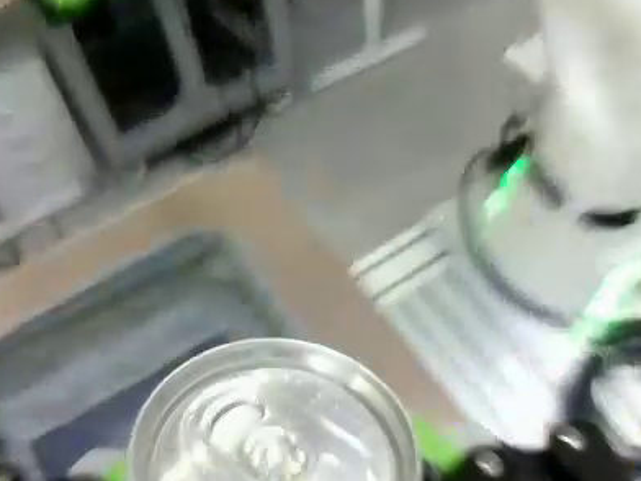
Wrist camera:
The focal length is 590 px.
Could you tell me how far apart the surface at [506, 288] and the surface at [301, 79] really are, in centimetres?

About 135.1 centimetres, straight-line.

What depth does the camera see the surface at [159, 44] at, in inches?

The surface at [159, 44] sits about 59.7 inches away.

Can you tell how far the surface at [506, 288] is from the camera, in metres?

Depth: 0.552 metres.

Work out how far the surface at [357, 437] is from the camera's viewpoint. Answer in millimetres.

I'd say 103 millimetres.

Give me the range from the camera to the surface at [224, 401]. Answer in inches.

Around 4.2 inches.

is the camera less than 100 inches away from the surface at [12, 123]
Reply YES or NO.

YES

